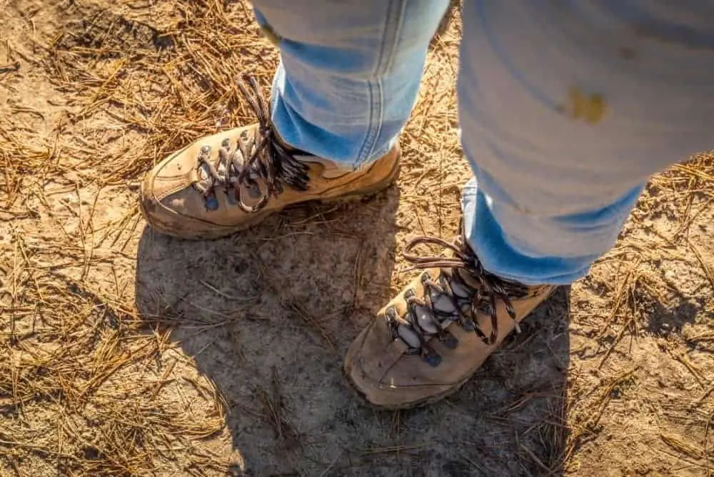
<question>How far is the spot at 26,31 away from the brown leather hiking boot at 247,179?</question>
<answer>37.2 centimeters.</answer>
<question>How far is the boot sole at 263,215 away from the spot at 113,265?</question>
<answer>18.1 centimeters.</answer>
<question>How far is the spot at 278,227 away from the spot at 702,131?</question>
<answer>53.5 centimeters.</answer>
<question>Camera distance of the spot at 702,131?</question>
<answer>61.4 centimeters.</answer>
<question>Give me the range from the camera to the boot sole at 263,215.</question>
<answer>101.9 centimeters.</answer>
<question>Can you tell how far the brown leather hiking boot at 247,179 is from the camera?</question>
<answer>97.1 centimeters.</answer>
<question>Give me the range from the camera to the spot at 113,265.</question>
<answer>102.5 centimeters.</answer>
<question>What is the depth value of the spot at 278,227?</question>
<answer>103.4 centimeters.</answer>
